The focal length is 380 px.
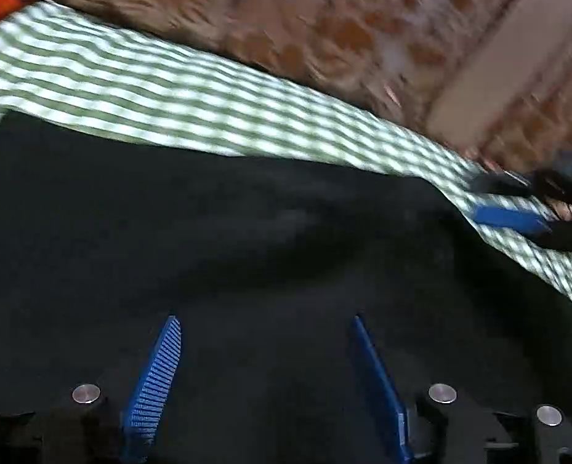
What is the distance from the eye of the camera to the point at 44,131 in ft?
0.644

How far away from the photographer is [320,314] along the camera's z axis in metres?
0.192

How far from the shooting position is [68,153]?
7.87 inches

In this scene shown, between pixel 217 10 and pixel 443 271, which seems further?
pixel 217 10

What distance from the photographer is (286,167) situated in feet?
0.830

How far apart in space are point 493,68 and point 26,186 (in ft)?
1.682

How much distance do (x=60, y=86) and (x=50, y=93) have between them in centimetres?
1.6

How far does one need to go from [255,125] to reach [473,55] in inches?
11.99

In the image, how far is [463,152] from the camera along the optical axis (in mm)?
526

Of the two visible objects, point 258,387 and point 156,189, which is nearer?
point 258,387

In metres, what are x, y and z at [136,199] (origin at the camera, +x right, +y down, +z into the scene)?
(-0.085, -0.019, 0.206)

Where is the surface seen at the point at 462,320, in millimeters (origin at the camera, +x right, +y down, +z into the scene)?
(118, 59, 229)

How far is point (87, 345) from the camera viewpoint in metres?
0.138

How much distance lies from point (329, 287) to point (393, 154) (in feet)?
0.838

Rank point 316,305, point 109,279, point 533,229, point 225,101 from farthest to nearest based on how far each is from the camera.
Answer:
1. point 225,101
2. point 533,229
3. point 316,305
4. point 109,279

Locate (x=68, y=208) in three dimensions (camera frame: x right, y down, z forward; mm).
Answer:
(-119, -13, 183)

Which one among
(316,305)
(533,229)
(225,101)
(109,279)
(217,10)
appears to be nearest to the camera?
(109,279)

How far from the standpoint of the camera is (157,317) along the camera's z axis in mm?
161

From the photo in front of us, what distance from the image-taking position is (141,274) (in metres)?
0.174

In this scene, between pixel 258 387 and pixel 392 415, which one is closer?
pixel 392 415

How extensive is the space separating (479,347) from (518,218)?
0.324 feet

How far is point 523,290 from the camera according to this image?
10.08 inches
